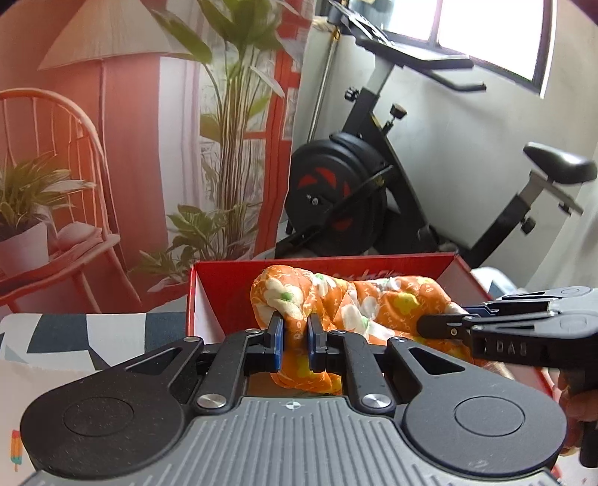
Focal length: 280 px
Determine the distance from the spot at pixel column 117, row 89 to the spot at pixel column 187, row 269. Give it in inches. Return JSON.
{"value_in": 18.8}

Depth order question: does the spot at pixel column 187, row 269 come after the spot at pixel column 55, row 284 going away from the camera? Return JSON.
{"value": true}

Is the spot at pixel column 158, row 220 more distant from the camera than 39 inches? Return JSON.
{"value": false}

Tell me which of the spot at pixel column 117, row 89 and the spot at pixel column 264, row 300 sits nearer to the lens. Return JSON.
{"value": "spot at pixel column 264, row 300"}

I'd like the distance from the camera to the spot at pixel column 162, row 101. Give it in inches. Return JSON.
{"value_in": 16.8}

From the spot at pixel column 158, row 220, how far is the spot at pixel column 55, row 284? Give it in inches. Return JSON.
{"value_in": 11.0}

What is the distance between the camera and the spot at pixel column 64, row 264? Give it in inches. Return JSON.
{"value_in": 16.6}

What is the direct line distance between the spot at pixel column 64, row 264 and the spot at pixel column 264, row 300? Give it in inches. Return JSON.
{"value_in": 20.5}

